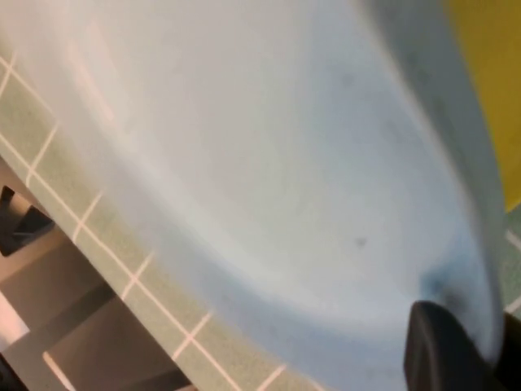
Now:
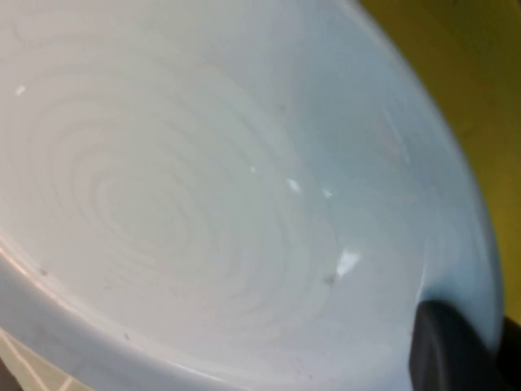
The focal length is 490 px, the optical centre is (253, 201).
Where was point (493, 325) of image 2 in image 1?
on the gripper
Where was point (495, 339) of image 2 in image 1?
on the gripper
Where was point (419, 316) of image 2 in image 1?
on the gripper
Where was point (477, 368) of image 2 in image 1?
on the gripper
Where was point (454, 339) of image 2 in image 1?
on the gripper
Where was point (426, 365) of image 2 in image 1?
on the gripper
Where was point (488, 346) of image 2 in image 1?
on the gripper
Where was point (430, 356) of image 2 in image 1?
on the gripper
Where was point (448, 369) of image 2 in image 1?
on the gripper
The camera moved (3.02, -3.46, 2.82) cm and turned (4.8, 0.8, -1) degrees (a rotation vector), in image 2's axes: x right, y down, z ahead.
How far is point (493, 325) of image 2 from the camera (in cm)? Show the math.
Same point in image 1: it moves with the camera, so can't triangulate
Estimated depth ≈ 9.9 cm
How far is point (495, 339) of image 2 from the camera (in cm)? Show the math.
Same point in image 1: it moves with the camera, so can't triangulate
Estimated depth ≈ 9.6 cm
